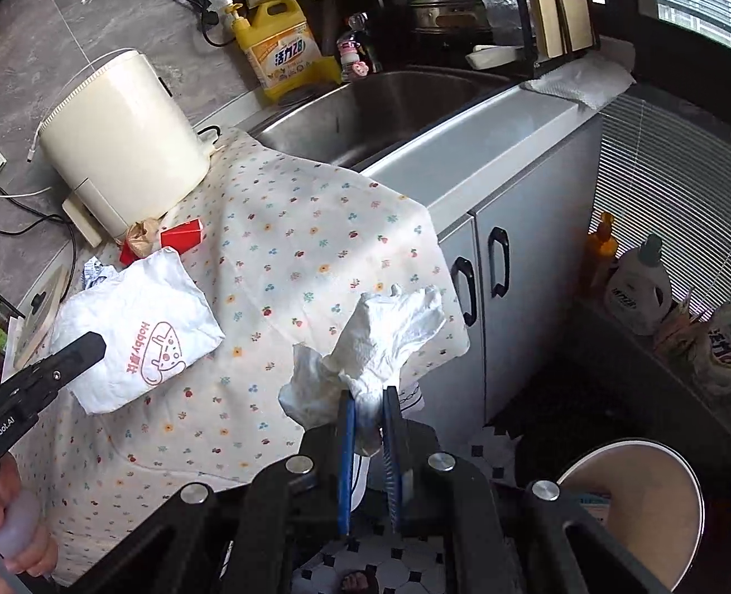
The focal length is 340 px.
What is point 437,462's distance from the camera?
7.2 cm

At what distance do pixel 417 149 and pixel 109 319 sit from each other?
0.311 m

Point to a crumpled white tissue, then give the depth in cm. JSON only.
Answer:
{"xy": [381, 340], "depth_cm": 12.6}

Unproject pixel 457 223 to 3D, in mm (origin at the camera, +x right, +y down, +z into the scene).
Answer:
(91, -74, 329)

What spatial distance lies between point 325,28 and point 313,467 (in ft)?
2.616

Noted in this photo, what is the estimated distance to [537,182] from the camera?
1.202 feet

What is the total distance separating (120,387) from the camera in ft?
0.580

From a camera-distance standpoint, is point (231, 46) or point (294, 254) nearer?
point (294, 254)

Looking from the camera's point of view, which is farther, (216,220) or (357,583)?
(357,583)

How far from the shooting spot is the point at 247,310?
25.1 cm

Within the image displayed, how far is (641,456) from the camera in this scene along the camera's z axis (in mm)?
287

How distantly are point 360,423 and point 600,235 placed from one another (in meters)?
0.733

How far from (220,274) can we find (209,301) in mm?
25

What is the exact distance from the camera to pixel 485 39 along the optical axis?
0.388 metres

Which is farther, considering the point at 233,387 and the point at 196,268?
the point at 196,268

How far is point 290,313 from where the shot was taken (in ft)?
0.805

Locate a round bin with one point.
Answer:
(644, 508)

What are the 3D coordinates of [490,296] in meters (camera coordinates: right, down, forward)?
(0.171, -0.001, 0.450)

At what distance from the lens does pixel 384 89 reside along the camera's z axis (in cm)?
55.0
